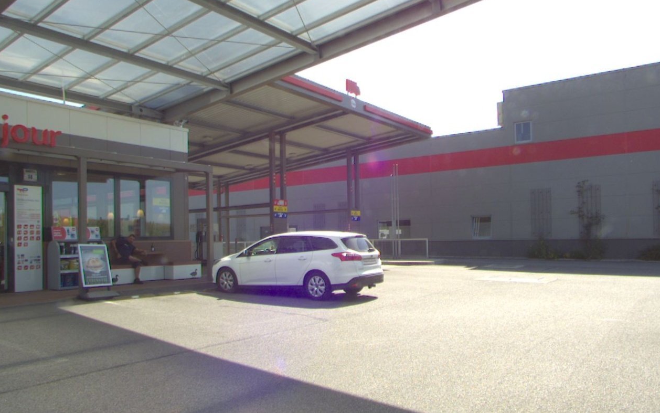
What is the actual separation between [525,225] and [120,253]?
2209cm

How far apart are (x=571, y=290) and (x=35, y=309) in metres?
12.4

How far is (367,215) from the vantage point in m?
34.4

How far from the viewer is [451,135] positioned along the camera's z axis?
102ft

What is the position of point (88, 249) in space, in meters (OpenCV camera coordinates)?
(-5.29, 0.90, 11.19)

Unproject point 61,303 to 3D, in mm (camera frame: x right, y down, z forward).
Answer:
(-5435, 1878, 10271)

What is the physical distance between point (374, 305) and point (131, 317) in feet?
15.6

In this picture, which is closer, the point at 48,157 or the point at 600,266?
the point at 48,157

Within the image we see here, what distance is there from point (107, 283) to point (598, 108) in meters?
24.9

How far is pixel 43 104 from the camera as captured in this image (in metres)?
12.3

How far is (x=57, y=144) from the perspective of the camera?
35.9ft

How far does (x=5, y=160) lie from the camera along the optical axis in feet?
37.8

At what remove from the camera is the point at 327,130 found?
77.5ft

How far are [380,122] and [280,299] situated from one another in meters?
12.5

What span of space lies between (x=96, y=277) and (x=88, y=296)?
0.58 meters

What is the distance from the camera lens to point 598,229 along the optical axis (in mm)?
26298

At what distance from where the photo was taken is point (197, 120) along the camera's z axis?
21.0 metres

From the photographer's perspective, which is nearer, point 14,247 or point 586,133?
point 14,247

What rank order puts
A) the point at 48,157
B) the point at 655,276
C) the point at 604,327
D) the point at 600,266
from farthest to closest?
the point at 600,266 → the point at 655,276 → the point at 48,157 → the point at 604,327

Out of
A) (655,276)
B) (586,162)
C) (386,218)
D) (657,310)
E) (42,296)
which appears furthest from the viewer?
(386,218)

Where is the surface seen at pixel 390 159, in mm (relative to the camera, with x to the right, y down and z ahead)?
(3869, -2933, 33543)

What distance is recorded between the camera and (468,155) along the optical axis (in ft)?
100
